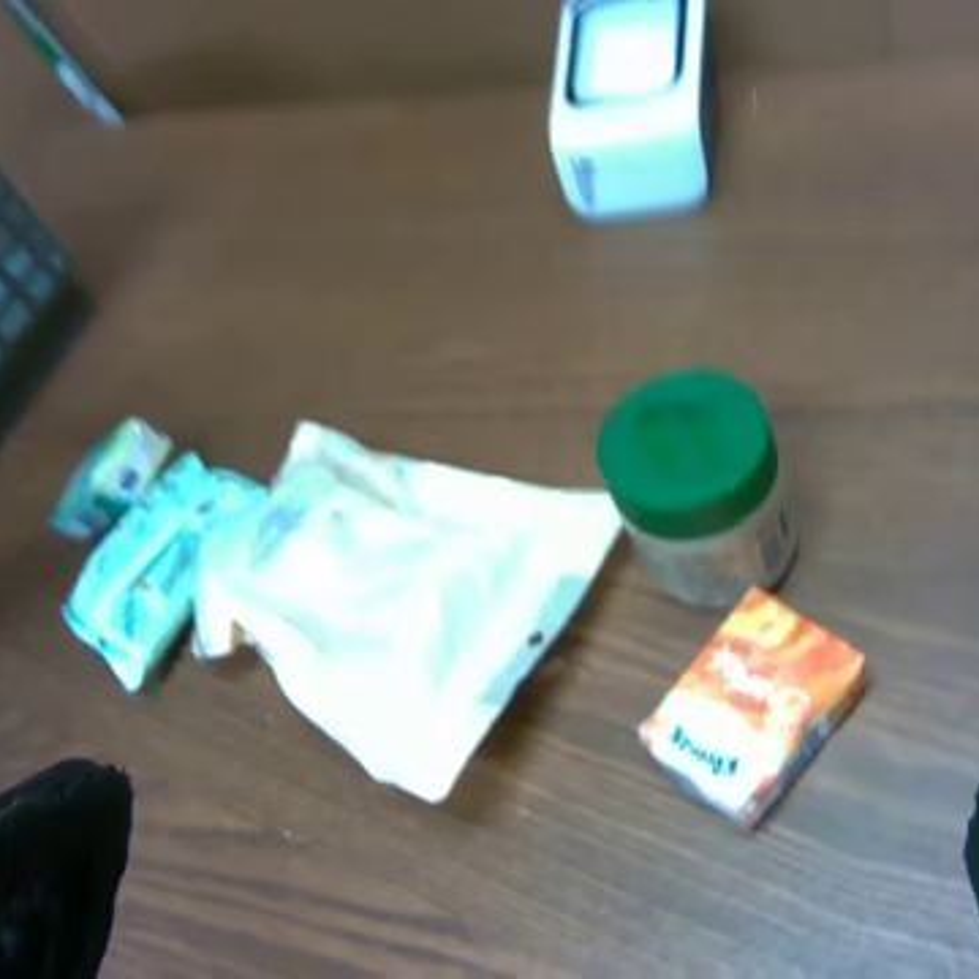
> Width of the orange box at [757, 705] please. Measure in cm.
5.3 cm.
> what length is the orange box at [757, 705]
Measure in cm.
7.7 cm.
